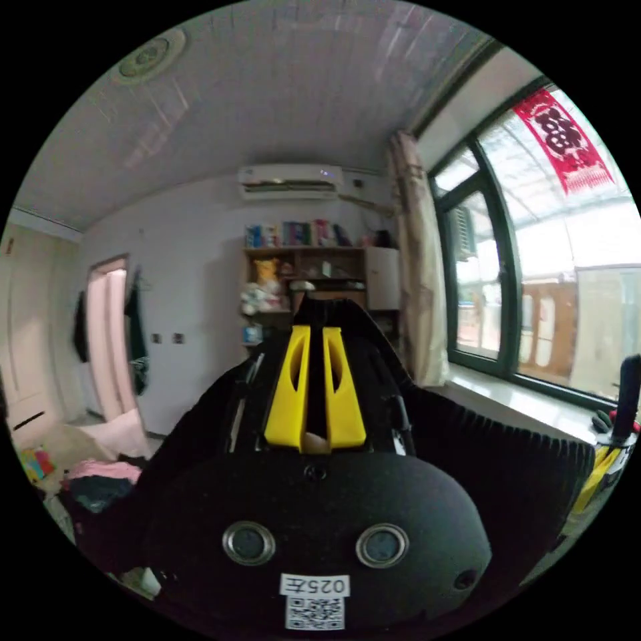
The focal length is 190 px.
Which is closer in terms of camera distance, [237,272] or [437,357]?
[437,357]

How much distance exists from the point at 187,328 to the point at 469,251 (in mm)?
2701

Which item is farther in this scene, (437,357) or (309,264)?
(309,264)

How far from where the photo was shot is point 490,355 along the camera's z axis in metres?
1.08

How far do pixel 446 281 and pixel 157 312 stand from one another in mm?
2874

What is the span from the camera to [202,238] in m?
1.52

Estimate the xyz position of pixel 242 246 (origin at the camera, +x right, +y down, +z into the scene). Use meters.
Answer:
(-0.780, -0.764, 1.584)

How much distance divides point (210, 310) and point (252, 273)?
0.55m

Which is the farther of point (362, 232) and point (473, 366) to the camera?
point (362, 232)

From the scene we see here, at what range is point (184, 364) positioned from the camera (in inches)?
62.60

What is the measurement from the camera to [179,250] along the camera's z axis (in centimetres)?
149.5

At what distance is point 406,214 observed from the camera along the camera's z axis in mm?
1170

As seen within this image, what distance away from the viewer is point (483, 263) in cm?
108.5

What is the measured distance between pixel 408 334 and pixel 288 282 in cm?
103.0

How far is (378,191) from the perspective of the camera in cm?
167.0

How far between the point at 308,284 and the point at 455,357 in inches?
57.10

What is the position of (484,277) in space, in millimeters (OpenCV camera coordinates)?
(1236, -377, 1094)

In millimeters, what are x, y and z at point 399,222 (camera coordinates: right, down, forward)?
(590, -818, 1263)

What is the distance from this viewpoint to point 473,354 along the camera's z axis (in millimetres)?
1234

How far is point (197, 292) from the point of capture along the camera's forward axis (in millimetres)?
1565

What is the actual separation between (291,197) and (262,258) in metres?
0.69
